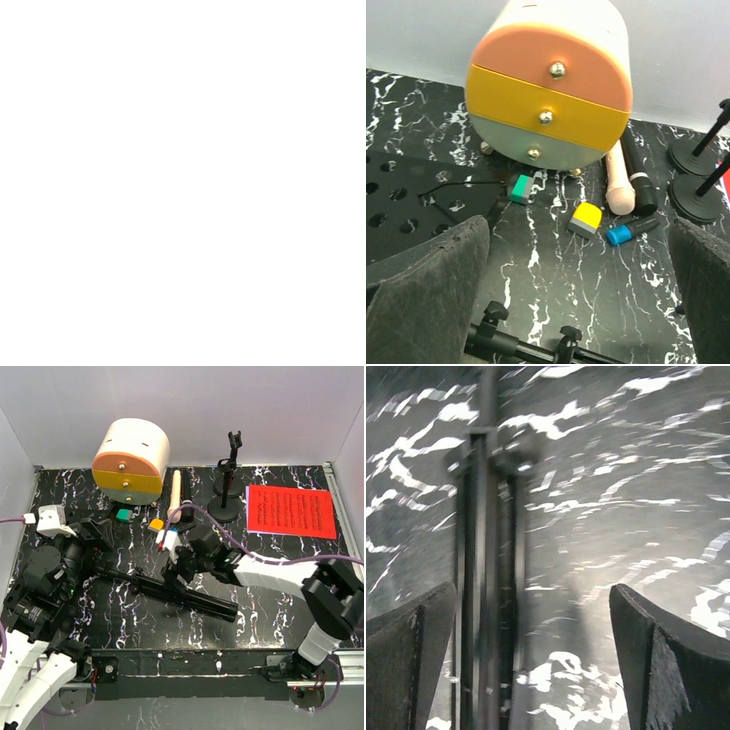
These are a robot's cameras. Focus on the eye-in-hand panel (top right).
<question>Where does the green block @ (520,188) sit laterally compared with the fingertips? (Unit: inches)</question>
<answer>3.7 inches left, approximately.</answer>
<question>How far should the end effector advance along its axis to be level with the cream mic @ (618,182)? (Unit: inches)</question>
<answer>Looks like 11.0 inches.</answer>
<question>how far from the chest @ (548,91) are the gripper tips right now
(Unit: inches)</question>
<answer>approx 12.1 inches</answer>
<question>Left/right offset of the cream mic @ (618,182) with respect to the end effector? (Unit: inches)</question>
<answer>Estimate: 2.5 inches right.</answer>
